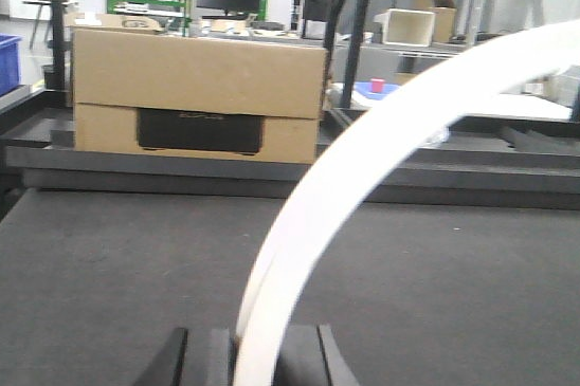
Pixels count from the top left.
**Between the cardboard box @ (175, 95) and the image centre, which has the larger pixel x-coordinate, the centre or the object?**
the centre

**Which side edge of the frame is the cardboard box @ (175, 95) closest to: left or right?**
left

